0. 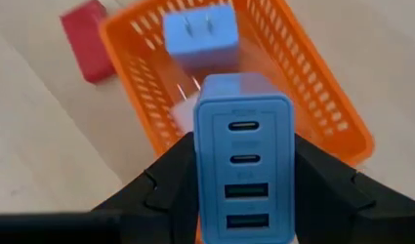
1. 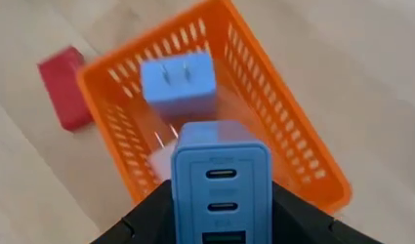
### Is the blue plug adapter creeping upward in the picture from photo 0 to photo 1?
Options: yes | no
no

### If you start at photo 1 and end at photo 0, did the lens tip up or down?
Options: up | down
down

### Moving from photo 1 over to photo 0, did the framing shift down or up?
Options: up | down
down

